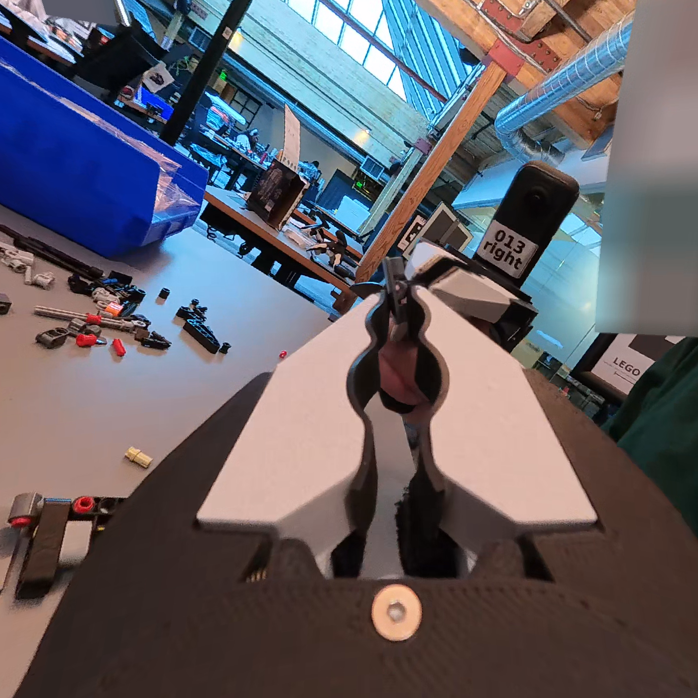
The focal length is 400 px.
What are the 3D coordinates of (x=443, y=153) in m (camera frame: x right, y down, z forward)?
(0.958, -1.954, 3.818)

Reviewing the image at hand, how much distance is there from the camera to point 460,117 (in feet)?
12.218

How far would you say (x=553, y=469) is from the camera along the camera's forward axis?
0.068 m

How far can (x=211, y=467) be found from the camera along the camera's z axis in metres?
0.077

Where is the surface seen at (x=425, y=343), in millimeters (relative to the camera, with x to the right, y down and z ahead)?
(21, -2, 102)

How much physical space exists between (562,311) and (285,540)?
4.516 metres

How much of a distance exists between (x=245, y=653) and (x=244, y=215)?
1767mm

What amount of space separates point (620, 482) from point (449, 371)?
0.040 m

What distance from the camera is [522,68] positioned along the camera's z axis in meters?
3.600

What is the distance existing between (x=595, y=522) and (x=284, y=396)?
6.3 cm

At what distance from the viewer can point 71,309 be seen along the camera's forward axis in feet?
0.986

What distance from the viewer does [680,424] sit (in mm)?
253

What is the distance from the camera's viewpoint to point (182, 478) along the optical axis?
7.5 centimetres

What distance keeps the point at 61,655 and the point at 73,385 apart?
21.6 cm

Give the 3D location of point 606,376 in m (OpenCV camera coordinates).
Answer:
(0.435, 0.045, 0.626)

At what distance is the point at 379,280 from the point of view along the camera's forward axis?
4432 millimetres

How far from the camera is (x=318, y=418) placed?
0.274ft

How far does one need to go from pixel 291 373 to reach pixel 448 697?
6.7 centimetres
